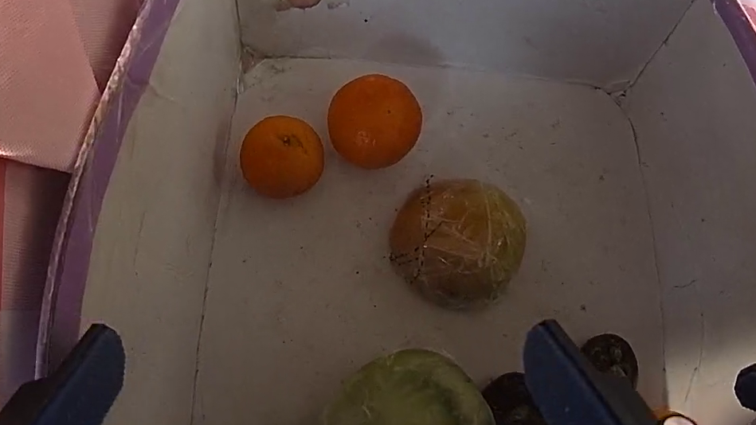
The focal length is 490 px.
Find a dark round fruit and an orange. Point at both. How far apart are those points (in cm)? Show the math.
Dark round fruit: at (608, 352), depth ≈ 19.2 cm
Orange: at (374, 115), depth ≈ 22.1 cm
Gap in the image plane ≈ 15.4 cm
Depth gap = 22.1 - 19.2 = 2.9 cm
Straight-line distance = √(gap in the image plane² + depth gap²) = √(15.4² + 2.9²) = 15.7 cm
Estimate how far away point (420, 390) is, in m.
0.174
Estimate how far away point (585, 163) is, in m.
0.252
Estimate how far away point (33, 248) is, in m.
0.112
